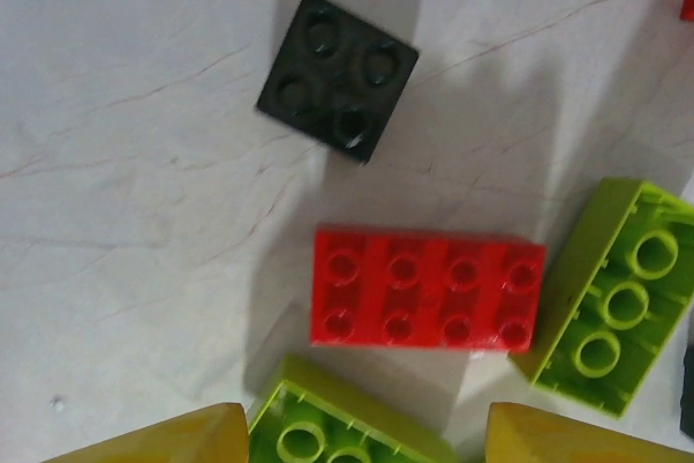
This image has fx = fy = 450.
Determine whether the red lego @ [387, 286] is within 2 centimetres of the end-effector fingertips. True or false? false
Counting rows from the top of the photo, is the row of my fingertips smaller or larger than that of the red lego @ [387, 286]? larger
